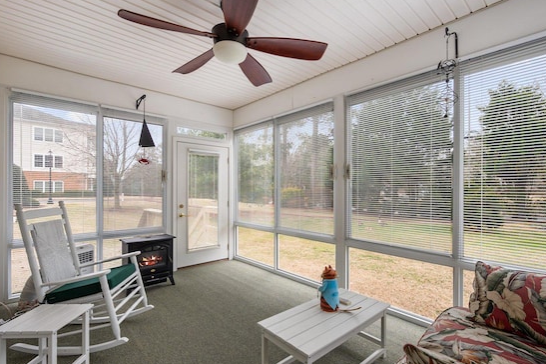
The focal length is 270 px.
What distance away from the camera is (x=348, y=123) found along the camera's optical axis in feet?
11.2

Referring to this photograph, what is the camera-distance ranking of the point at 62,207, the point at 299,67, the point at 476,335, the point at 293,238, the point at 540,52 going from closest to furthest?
1. the point at 476,335
2. the point at 540,52
3. the point at 62,207
4. the point at 299,67
5. the point at 293,238

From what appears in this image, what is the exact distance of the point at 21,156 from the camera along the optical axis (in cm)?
334

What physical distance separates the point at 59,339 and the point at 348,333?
258 centimetres

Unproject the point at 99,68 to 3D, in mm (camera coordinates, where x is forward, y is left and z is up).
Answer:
(3592, 2216, 1442)

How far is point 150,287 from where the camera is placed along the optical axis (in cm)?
379

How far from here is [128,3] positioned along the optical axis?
7.72ft

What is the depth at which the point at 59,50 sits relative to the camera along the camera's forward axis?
3144 millimetres

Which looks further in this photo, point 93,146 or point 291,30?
point 93,146

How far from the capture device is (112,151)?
4019mm

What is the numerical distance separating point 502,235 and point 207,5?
314 cm

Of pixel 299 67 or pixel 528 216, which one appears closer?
pixel 528 216

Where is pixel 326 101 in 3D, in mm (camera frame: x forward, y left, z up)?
(3680, -726, 1070)

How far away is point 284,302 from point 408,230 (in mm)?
1634

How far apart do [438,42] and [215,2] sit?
2083 mm

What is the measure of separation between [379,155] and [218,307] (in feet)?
8.29

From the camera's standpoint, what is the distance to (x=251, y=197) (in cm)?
498

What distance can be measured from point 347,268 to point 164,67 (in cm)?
344

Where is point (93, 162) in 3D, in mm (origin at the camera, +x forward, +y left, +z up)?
(3851, 2482, 263)

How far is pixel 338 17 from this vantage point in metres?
2.48

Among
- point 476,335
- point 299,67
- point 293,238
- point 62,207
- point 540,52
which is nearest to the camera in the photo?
point 476,335

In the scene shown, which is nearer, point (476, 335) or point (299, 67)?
point (476, 335)

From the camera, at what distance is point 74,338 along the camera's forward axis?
2483 millimetres
